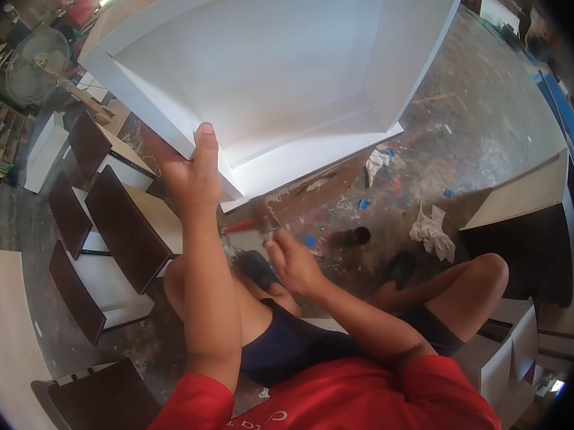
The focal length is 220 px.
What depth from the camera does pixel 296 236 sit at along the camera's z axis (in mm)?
869

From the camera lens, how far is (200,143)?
0.664 feet

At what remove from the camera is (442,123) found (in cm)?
93.2

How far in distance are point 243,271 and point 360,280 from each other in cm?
46.7

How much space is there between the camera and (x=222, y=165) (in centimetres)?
40.7

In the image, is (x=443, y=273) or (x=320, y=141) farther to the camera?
(x=443, y=273)

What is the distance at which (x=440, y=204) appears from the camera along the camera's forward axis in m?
0.84

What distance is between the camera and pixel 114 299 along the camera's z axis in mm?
648

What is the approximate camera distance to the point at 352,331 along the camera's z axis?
0.35 m

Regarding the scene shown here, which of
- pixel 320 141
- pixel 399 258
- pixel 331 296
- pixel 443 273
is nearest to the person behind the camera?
pixel 331 296

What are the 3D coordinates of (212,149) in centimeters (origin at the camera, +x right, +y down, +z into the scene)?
(-7.5, -6.6, 20.6)

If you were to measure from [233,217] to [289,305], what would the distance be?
0.41m

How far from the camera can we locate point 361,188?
88.0cm

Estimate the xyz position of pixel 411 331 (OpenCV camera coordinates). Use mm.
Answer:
(243, 224, 333)

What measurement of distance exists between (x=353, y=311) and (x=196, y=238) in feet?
0.94

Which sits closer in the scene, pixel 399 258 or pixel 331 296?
pixel 331 296

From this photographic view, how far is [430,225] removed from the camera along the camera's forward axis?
32.23 inches

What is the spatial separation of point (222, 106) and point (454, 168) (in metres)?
1.10

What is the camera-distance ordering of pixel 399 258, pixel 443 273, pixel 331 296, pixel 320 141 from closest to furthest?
pixel 331 296, pixel 320 141, pixel 443 273, pixel 399 258

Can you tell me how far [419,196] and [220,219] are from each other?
0.87 metres

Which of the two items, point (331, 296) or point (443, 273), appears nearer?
point (331, 296)

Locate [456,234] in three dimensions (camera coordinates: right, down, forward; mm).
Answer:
(805, 99, 818)

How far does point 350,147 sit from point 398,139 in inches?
26.52
